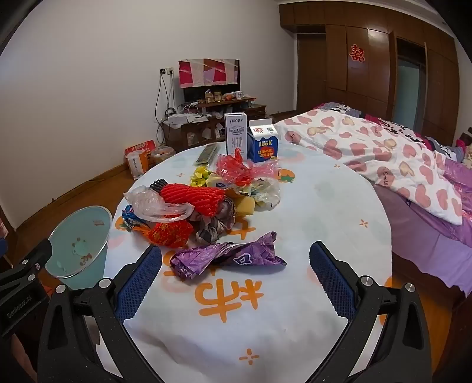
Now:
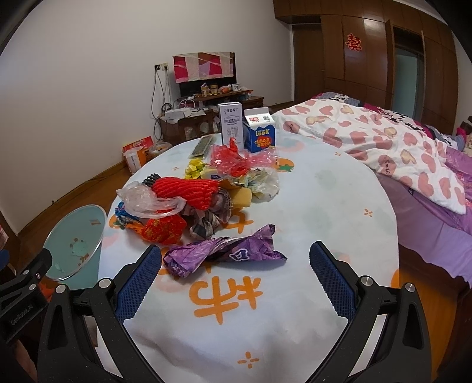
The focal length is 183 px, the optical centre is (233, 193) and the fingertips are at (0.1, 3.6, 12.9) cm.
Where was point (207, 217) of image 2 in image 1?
[212, 223]
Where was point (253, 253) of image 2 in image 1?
[256, 257]
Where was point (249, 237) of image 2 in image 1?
[252, 243]
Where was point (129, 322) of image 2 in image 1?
[130, 321]
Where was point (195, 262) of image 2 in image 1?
[201, 265]
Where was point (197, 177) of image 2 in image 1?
[203, 184]
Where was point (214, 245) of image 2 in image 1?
[219, 250]
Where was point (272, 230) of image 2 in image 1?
[274, 237]
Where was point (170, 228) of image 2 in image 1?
[177, 232]
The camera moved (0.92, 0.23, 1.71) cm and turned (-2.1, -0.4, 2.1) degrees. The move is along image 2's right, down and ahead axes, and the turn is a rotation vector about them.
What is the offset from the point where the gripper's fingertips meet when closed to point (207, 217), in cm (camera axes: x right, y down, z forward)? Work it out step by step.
Match in image 1: (212, 223)
Lens distortion: small
Without the rotation = (212, 223) rotated by (2.1, 0.4, -2.1) degrees = (214, 217)
Shift in x = 214 - 207 = 7 px, too small to triangulate
Depth ~ 25.9 cm
Right of the camera = (x - centre x) * depth / focal length = (207 - 233) * 25.9 / 183 = -3.7 cm
Down from the camera = (y - centre y) * depth / focal length = (217 - 193) * 25.9 / 183 = 3.4 cm
From the fingertips = (right, down, depth) - fingertips = (-3.7, 3.4, 25.9) - (0.1, 3.6, 12.9) = (-3.8, -0.2, 13.0) cm
Between the fingers? no
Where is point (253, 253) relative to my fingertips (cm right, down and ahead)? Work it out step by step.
Match in image 1: (256, 257)
Lens distortion: small
Without the rotation = (256, 257) rotated by (2.1, 0.4, -2.1) degrees = (259, 249)
Shift in x = 259 - 253 = 6 px, too small to triangulate
Depth ~ 20.0 cm
Right of the camera ~ 2.4 cm
Down from the camera ~ 6.8 cm
From the fingertips = (right, down, depth) - fingertips = (2.4, 6.8, 20.0) - (0.1, 3.6, 12.9) = (2.3, 3.2, 7.1) cm
Between the fingers? no
